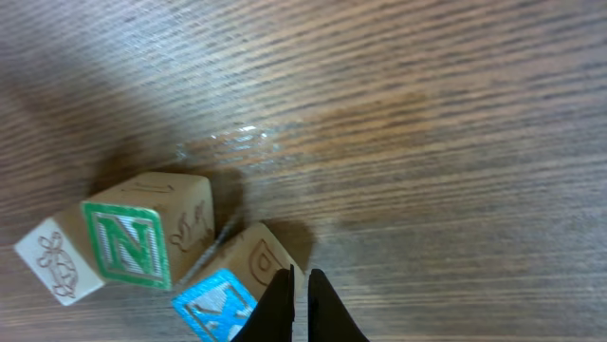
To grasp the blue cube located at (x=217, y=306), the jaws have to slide left.
